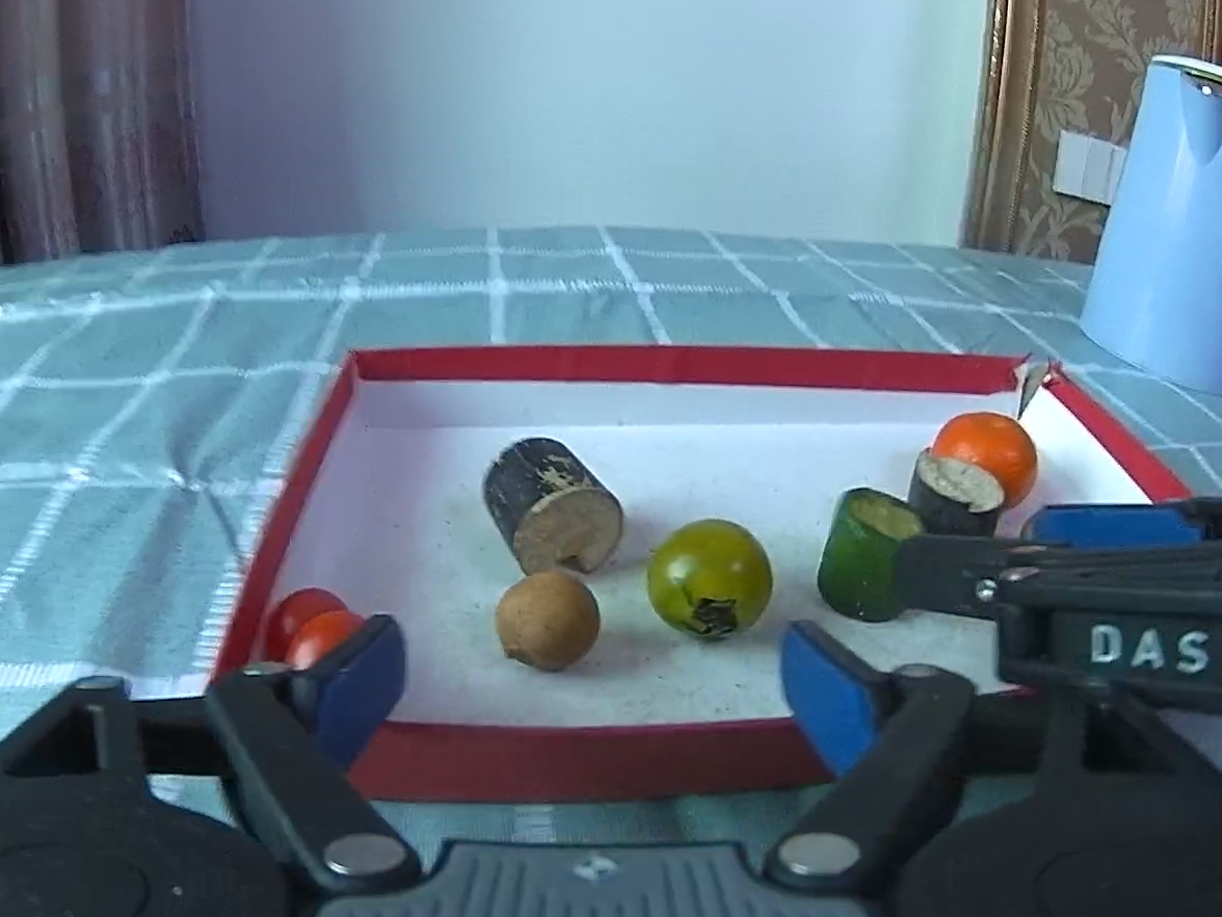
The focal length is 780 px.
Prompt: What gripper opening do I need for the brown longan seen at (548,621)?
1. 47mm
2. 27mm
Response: 2.

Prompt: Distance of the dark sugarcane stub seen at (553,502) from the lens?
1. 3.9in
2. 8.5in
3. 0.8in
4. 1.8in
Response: 2.

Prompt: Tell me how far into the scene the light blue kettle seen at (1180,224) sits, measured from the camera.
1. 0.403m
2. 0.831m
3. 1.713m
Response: 1.

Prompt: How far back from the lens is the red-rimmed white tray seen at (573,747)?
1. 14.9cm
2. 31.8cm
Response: 1.

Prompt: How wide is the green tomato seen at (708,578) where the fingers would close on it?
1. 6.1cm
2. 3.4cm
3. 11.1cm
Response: 2.

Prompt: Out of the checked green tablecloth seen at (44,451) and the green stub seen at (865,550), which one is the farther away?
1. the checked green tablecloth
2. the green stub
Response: 1.

